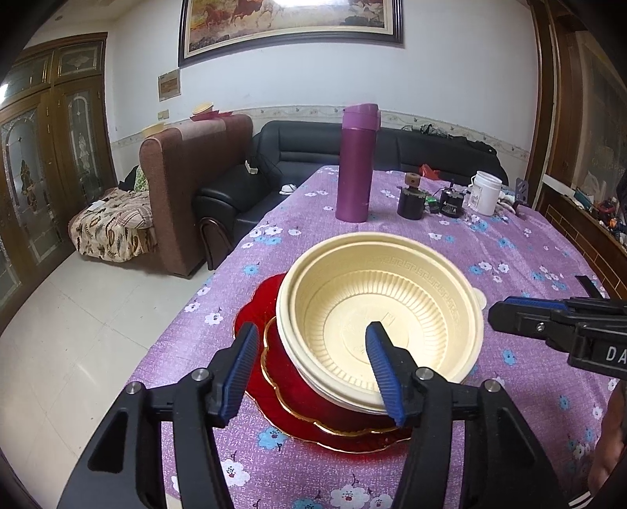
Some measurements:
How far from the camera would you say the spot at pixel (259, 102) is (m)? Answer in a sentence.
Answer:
From the viewpoint of this photo, the spot at pixel (259, 102) is 1.609 meters away.
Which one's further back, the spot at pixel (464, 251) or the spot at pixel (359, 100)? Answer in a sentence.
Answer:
Checking the spot at pixel (464, 251) against the spot at pixel (359, 100), the farther from the camera turns out to be the spot at pixel (359, 100).
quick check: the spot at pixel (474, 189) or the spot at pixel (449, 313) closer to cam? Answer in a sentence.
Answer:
In the depth comparison of the spot at pixel (474, 189) and the spot at pixel (449, 313), the closer one is the spot at pixel (449, 313).
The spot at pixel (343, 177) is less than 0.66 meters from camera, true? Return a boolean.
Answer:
True
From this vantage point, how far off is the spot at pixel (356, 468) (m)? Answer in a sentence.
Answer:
The camera sees the spot at pixel (356, 468) at a depth of 0.130 meters.
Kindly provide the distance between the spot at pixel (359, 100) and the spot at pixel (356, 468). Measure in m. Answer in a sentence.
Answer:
The 3D distance between the spot at pixel (359, 100) and the spot at pixel (356, 468) comes to 1.939 meters.
